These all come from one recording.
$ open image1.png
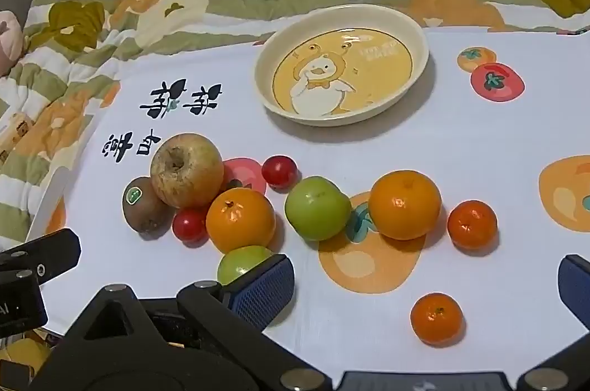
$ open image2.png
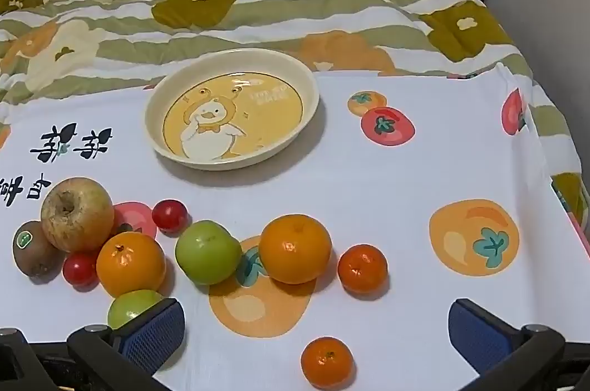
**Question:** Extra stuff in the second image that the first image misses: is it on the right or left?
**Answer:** right

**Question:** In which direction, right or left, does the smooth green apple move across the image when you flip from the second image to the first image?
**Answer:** right

